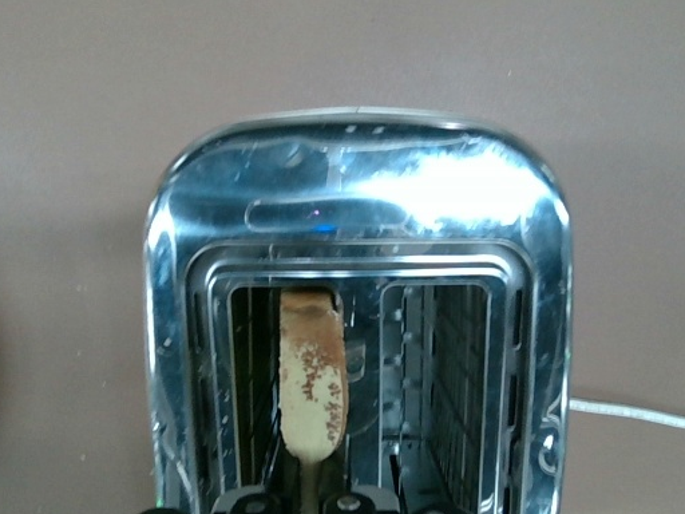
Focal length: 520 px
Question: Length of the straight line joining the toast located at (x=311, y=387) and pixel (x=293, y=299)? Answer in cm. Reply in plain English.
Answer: ~3.7 centimeters

